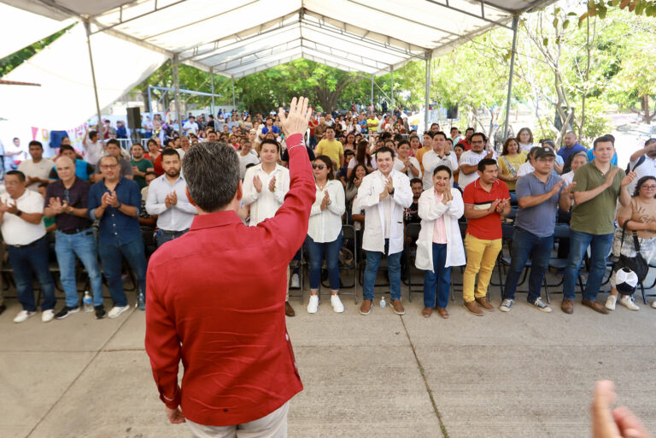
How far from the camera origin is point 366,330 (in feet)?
15.0

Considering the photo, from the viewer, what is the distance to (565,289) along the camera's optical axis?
5.04 metres

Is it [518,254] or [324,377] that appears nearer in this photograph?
[324,377]

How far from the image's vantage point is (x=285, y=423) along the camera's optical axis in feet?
5.83

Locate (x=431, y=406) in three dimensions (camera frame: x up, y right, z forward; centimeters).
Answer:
(-147, 81, 328)

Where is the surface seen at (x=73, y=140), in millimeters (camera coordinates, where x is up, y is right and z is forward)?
(2958, -9618, 15844)

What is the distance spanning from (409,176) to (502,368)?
3644 mm

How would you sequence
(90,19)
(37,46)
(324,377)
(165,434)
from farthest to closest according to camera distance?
(37,46) > (90,19) > (324,377) > (165,434)

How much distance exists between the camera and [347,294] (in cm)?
564

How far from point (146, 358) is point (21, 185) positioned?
2538mm

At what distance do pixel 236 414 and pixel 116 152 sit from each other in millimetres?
6375

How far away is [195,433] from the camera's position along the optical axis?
1.67 metres

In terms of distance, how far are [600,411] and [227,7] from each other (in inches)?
421

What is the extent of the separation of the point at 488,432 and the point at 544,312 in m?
2.45

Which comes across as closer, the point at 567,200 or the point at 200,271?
the point at 200,271

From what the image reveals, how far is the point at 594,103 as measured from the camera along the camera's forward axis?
11.8 metres

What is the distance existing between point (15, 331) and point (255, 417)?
4442 millimetres

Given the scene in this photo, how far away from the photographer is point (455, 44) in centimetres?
1060

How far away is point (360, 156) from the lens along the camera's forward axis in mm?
7070

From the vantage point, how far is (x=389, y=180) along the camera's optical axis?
4652 mm

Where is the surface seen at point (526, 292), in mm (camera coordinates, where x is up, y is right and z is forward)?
(-955, 2596, 5473)

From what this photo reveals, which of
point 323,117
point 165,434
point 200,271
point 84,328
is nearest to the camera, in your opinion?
point 200,271

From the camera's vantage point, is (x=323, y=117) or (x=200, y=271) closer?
(x=200, y=271)
